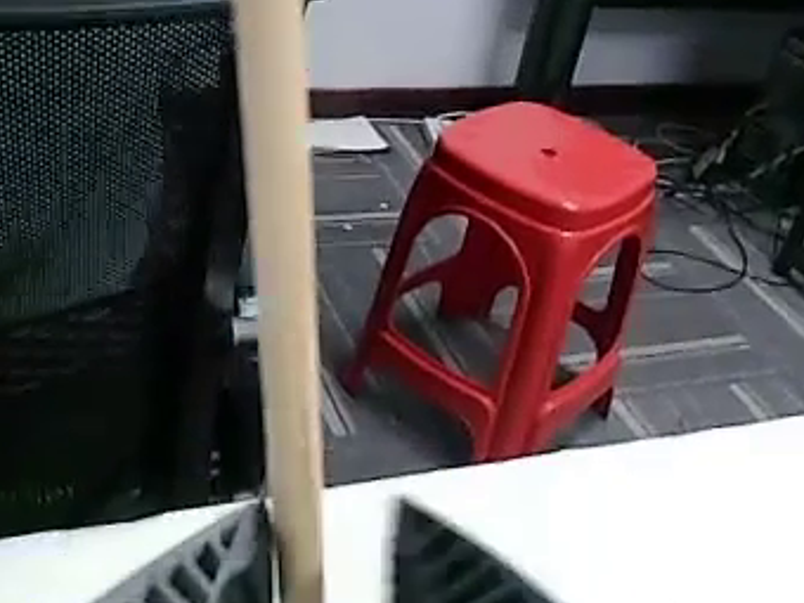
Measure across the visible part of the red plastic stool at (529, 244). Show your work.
True size ≈ 42.6 cm
Endpoints: (464, 422), (575, 120)
Size in pixels = √((575 - 464)² + (422 - 120)²) = 322 px
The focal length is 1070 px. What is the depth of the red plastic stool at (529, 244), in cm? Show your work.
Depth = focal length · true size / size in pixels = 1070 · 42.6 / 322 = 141.6 cm
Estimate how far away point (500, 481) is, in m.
0.446
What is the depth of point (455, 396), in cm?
143.0
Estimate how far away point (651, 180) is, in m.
1.355
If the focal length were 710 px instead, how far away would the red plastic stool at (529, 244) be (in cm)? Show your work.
Depth = focal length · true size / size in pixels = 710 · 42.6 / 322 = 93.9 cm
